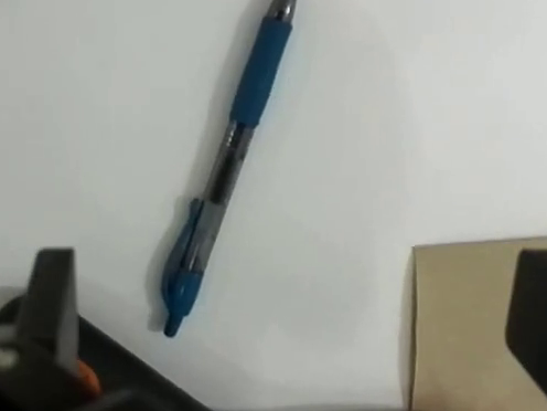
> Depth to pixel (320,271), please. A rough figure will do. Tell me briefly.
Roughly 33 cm.
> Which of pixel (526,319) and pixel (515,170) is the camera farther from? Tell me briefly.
Pixel (515,170), I'd say.
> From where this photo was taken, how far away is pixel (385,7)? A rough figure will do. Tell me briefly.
30 cm or so.
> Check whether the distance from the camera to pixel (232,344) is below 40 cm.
Yep
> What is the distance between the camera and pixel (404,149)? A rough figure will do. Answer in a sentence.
I'd say 32 cm.
